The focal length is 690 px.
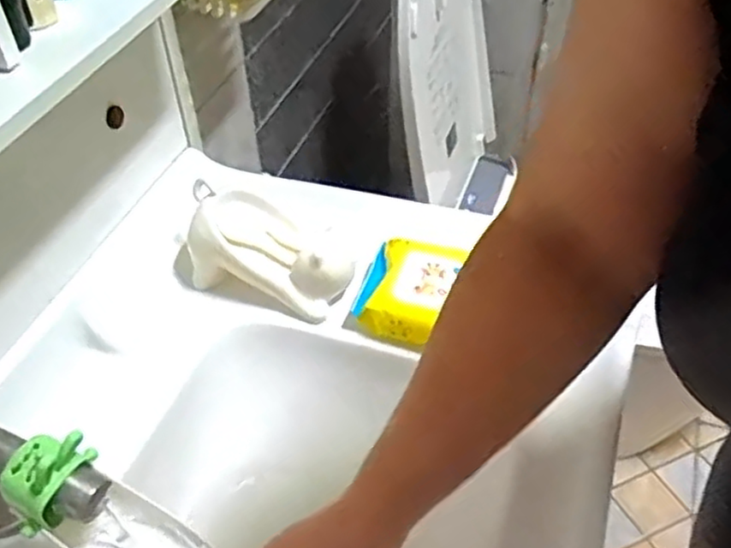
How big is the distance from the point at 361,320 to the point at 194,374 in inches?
6.13

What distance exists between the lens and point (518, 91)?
140.9cm

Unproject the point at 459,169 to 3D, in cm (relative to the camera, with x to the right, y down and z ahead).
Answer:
(17.0, -19.3, 132.9)

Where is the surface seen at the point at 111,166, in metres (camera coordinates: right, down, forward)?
(-0.233, -0.097, 0.615)

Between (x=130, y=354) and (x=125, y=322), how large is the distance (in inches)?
1.31

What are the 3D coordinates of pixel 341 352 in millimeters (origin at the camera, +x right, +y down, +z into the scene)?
(-24, 76, 655)

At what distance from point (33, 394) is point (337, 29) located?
2.663ft

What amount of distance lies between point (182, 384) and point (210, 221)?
14.7 centimetres

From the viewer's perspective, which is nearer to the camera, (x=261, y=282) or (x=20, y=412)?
(x=20, y=412)

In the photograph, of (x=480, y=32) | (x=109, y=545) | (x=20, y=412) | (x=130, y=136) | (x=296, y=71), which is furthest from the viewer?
(x=480, y=32)

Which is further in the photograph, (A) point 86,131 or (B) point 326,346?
(B) point 326,346

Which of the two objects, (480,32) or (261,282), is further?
(480,32)

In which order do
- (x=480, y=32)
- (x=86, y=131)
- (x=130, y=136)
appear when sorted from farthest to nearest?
1. (x=480, y=32)
2. (x=130, y=136)
3. (x=86, y=131)

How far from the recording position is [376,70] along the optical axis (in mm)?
1379

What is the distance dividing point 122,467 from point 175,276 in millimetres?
201

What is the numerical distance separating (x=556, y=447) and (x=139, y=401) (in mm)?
335

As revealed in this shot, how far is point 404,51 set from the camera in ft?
3.13

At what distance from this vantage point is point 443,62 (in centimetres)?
110.0

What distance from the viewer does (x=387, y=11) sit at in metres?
1.31

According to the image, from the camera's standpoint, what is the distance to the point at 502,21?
52.70 inches

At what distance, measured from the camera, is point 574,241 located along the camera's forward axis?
0.41 meters

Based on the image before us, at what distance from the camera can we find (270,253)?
63.5 centimetres

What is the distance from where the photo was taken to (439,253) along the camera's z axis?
2.056 ft
